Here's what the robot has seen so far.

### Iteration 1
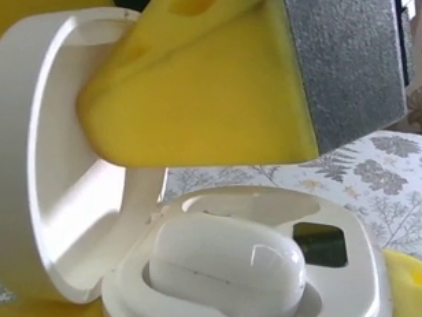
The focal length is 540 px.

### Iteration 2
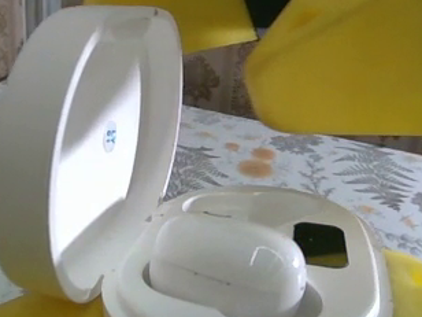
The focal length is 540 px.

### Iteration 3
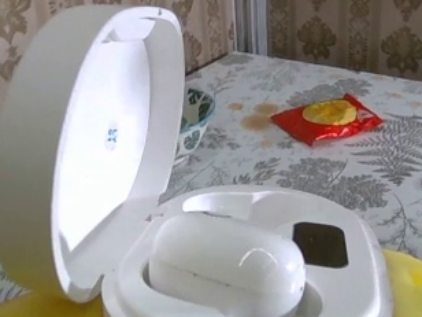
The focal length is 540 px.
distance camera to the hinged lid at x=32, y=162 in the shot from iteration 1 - 7.1 cm.
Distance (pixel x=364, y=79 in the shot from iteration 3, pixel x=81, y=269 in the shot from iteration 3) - 70.0 cm.
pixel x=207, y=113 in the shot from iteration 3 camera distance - 55.3 cm.
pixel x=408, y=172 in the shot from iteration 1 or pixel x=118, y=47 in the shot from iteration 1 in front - Pixel x=118, y=47 in the shot from iteration 1.
